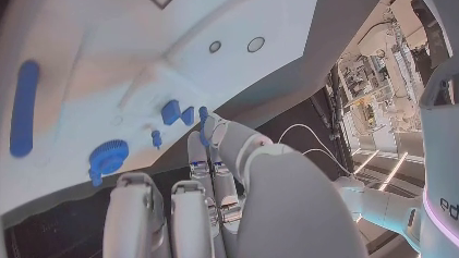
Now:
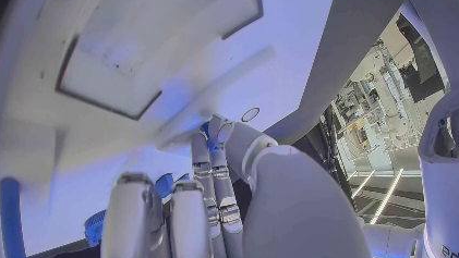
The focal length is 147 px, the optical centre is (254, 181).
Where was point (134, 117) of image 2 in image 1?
[160, 5]
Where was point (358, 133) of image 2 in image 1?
[364, 109]
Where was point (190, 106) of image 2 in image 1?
[202, 20]
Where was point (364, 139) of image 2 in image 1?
[371, 117]
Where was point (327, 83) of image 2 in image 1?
[332, 34]
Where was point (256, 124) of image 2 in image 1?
[261, 62]
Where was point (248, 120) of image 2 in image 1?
[253, 52]
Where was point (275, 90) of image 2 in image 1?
[279, 26]
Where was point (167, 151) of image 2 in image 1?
[176, 71]
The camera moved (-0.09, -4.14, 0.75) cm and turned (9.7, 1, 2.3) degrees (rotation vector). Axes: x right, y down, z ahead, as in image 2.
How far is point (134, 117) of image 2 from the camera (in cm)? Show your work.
Same point in image 1: (160, 5)
Lens distortion: too large to triangulate
Depth by eye ~ 5.0 cm
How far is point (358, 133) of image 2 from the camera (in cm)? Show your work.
Same point in image 1: (364, 109)
Lens distortion: too large to triangulate
Depth by eye ~ 263.5 cm
